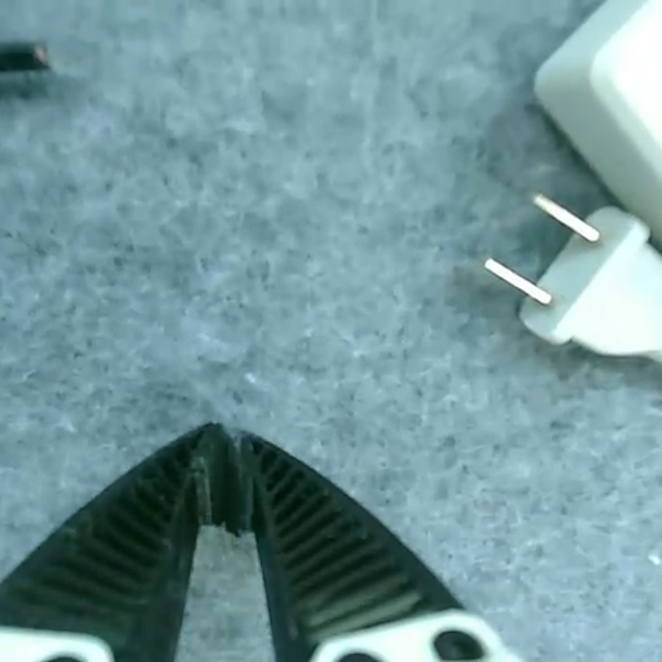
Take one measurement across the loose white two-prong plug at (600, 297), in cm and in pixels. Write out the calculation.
Physical span ≈ 2.3 cm
Edge pixels: (587, 347), (624, 213)
Span in the image = √((624 - 587)² + (347 - 213)²) = 139 px
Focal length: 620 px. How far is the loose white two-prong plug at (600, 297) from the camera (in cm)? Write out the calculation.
Distance from the camera = focal length × physical span / span in the image = 620 × 2.3 / 139 = 10.3 cm
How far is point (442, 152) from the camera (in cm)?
10.8
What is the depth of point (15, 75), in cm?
10.3
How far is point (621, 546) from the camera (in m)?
0.13
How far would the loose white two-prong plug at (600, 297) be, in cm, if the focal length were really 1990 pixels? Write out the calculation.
Distance from the camera = focal length × physical span / span in the image = 1990 × 2.3 / 139 = 32.9 cm
